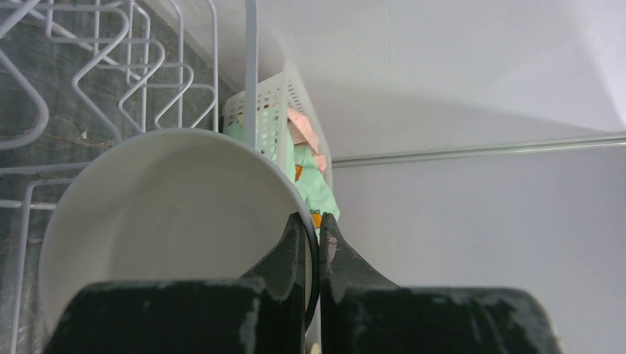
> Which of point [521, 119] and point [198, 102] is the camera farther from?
Point [521, 119]
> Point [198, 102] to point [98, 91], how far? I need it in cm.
14.7 centimeters
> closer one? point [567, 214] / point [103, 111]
Point [103, 111]
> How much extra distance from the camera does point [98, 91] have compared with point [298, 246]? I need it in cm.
14.5 centimeters
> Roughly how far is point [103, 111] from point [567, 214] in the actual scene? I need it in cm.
109.9 centimeters
